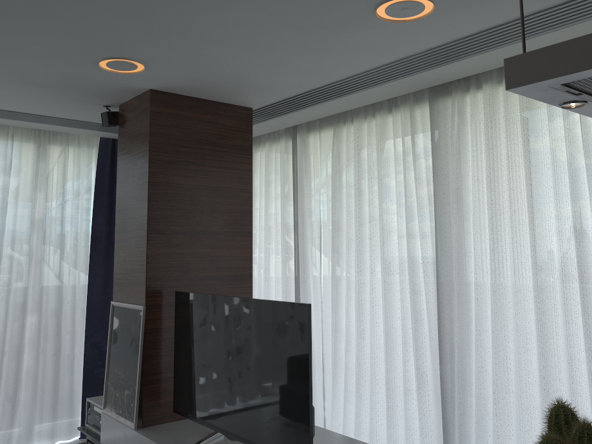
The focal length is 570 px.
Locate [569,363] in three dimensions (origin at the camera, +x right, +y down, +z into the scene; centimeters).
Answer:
(138, 71, 297)

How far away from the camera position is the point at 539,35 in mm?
2713

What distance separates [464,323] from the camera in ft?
11.3

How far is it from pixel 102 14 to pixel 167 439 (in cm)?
224

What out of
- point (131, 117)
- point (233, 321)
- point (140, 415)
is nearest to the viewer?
point (233, 321)

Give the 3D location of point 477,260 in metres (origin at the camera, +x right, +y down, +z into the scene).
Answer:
(1.06, 0.22, 3.39)

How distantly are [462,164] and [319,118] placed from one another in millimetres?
1439

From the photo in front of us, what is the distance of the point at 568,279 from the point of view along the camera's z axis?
9.82 ft

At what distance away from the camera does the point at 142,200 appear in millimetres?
3548

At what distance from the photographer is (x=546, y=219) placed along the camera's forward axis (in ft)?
10.2

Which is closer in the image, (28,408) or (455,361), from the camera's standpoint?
(455,361)

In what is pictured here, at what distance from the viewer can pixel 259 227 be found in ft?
16.8

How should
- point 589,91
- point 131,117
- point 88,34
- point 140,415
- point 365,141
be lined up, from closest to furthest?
point 589,91
point 88,34
point 140,415
point 131,117
point 365,141

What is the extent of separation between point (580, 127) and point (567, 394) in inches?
54.2

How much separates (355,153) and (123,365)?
213 centimetres

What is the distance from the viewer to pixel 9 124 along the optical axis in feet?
14.6

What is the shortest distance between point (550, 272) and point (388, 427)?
1.54 metres

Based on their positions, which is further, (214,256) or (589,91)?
(214,256)

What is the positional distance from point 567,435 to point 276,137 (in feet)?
12.7

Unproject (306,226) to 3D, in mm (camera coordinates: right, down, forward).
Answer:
(83, 34, 4644)

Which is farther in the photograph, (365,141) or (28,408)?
(28,408)

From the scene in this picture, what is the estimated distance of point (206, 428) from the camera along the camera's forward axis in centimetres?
340

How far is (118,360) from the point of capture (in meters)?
3.65
